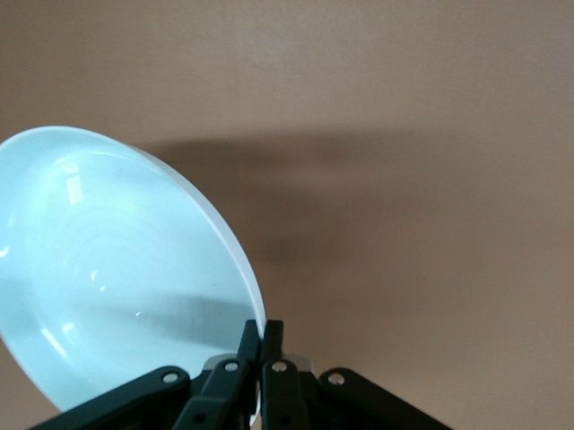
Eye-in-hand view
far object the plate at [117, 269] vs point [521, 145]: point [521, 145]
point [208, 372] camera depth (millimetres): 120
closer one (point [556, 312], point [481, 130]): point [481, 130]
